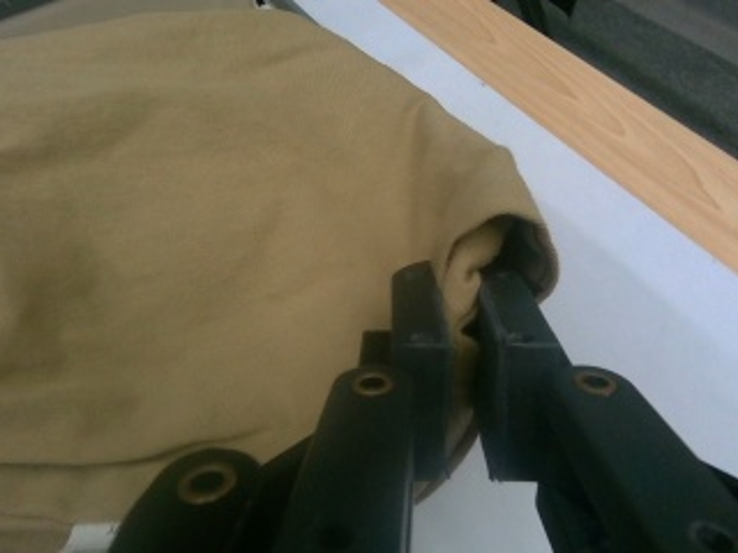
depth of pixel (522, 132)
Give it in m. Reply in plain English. Maybe 0.343 metres.
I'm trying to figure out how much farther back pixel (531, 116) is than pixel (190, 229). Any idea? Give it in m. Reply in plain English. 0.192 metres farther.
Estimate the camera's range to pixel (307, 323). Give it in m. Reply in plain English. 0.176 metres from the camera.
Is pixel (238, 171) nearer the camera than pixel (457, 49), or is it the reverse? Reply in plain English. Pixel (238, 171) is closer to the camera.
